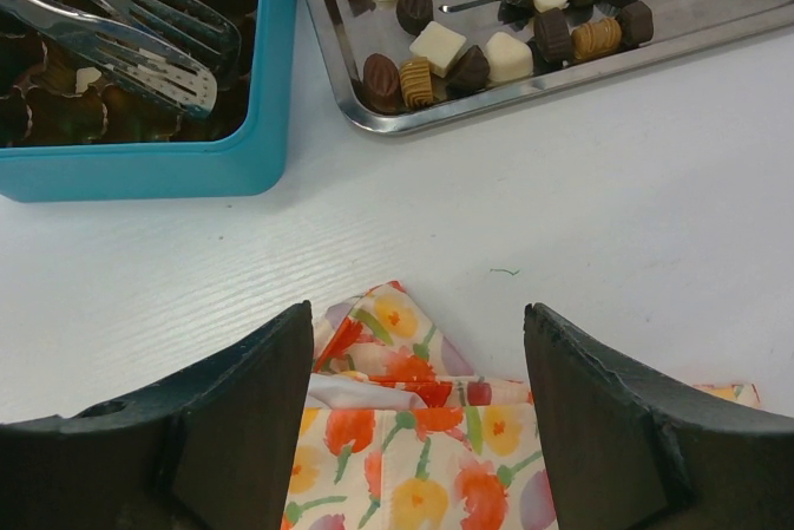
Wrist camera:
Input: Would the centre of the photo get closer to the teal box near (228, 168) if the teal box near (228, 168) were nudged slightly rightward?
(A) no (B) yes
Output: (B)
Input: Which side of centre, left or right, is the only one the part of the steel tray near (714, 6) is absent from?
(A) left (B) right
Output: (A)
